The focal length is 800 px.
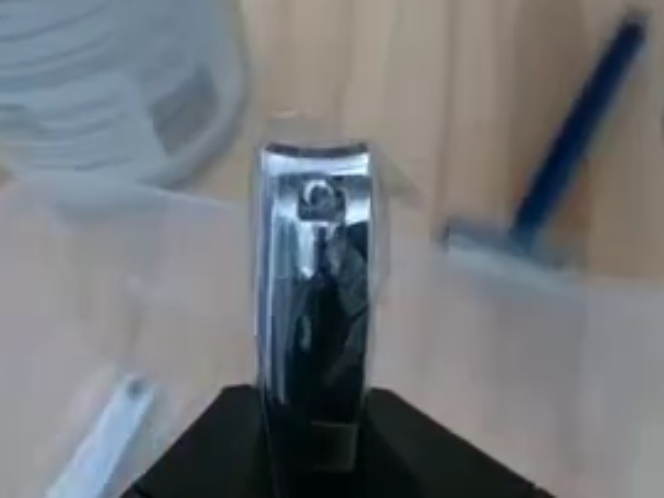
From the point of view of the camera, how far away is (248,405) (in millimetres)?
99

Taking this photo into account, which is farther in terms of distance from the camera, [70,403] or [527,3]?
[527,3]

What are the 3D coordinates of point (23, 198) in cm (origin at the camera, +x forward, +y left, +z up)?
(27.9, 11.2, 1.8)

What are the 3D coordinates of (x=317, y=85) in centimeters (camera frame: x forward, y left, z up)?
(29.8, 0.7, 6.0)

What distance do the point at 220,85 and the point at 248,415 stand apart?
0.18m

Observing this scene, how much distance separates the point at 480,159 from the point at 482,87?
2.9 cm

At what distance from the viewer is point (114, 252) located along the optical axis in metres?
0.27

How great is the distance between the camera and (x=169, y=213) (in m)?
0.28

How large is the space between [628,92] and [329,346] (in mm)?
235

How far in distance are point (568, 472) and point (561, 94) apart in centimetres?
13.1

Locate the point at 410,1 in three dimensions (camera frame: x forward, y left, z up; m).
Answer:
(0.312, -0.028, 0.093)

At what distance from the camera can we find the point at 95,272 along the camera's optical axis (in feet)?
0.88

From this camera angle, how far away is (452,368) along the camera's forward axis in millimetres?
257

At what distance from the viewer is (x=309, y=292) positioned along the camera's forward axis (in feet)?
0.30

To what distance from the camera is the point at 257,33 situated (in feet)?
1.01

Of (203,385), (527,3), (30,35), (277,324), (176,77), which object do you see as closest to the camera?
(277,324)

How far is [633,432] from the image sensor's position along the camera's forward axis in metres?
0.25

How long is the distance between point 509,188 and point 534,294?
0.126 ft

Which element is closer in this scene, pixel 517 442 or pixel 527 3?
pixel 517 442

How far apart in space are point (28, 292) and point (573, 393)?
182 mm

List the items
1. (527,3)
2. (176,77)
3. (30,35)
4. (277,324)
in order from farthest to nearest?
(527,3) → (176,77) → (30,35) → (277,324)

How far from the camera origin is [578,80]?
298 millimetres
